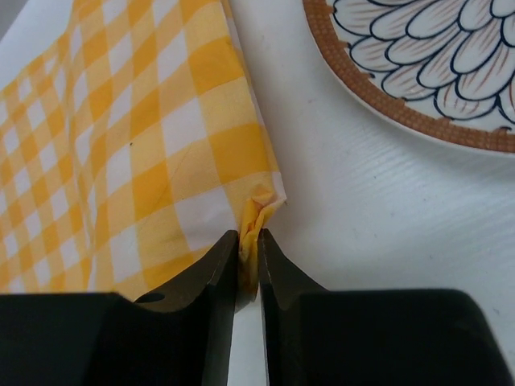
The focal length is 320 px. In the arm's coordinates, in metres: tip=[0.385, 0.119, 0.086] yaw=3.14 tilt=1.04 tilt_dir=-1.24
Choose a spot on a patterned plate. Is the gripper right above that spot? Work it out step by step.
Patterned plate: at (430, 63)
Spot straight below the gripper: (296, 231)
Gap right in the picture ≈ 0.079 m
Gap up in the picture ≈ 0.084 m
Picture right, in the arm's axes = (cos(yaw), sin(yaw)) = (cos(3.14), sin(3.14)) = (-1.000, 0.002)
Picture up, in the arm's axes = (-sin(yaw), cos(yaw)) = (-0.002, -1.000)
Move = gap right * picture right + gap up * picture up = 0.079 * (-1.000, 0.002) + 0.084 * (-0.002, -1.000) = (-0.079, -0.084) m
Target = tip + move = (0.385, 0.119) + (-0.079, -0.084) = (0.306, 0.035) m
Length of the move = sqrt((-0.079)^2 + (-0.084)^2) = 0.115 m
Lined up (within 0.02 m)? 0.115 >= 0.02, so no
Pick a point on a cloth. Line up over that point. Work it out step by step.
Cloth: at (137, 154)
Spot straight below the gripper: (296, 231)
Gap right in the picture ≈ -0.098 m
Gap up in the picture ≈ 0.052 m
Picture right, in the arm's axes = (cos(yaw), sin(yaw)) = (cos(3.14), sin(3.14)) = (-1.000, 0.002)
Picture up, in the arm's axes = (-sin(yaw), cos(yaw)) = (-0.002, -1.000)
Move = gap right * picture right + gap up * picture up = -0.098 * (-1.000, 0.002) + 0.052 * (-0.002, -1.000) = (0.098, -0.052) m
Target = tip + move = (0.385, 0.119) + (0.098, -0.052) = (0.483, 0.067) m
Length of the move = sqrt(0.098^2 + (-0.052)^2) = 0.111 m
Already lined up (within 0.02 m)? 0.111 >= 0.02, so no
